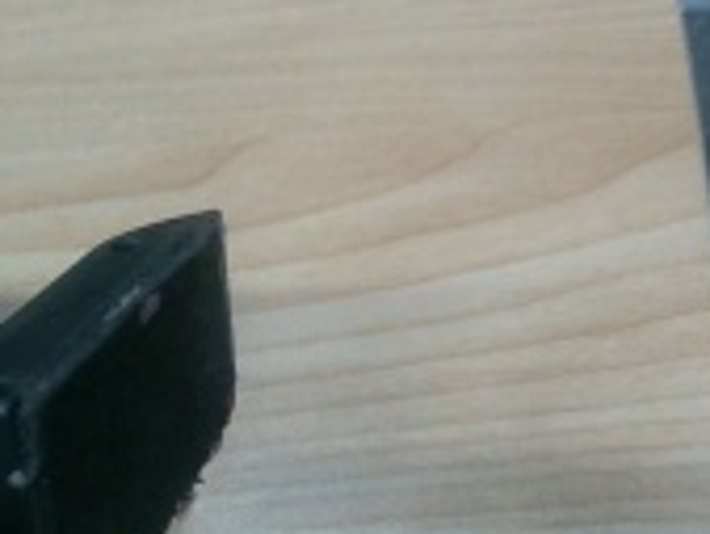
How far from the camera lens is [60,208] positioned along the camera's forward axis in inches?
7.89

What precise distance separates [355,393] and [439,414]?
15mm

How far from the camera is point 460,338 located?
15.3cm

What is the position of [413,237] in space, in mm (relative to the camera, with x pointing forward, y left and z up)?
(171, -12, 6)

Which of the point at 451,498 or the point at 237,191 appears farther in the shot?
the point at 237,191

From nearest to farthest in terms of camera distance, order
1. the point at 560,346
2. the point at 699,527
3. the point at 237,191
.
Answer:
the point at 699,527
the point at 560,346
the point at 237,191

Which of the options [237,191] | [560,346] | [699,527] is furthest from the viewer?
[237,191]

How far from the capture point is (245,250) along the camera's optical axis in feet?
0.589

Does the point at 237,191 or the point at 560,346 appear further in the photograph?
the point at 237,191

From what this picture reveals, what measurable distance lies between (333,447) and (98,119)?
0.110 metres

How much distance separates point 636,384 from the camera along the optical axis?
13.9 cm

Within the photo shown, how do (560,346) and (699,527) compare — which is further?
(560,346)

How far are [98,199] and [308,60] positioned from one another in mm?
57

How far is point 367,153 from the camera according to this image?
19.0 centimetres

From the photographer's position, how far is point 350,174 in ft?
0.612

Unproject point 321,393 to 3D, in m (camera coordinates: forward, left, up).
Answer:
(0.153, 0.005, -0.020)

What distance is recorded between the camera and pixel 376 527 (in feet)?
0.443

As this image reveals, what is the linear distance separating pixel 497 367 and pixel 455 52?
88 mm

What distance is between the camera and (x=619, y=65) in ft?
0.624

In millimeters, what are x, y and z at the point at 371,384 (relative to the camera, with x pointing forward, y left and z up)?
(152, -3, -19)

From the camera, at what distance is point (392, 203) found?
178mm

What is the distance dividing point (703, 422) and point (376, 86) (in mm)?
108
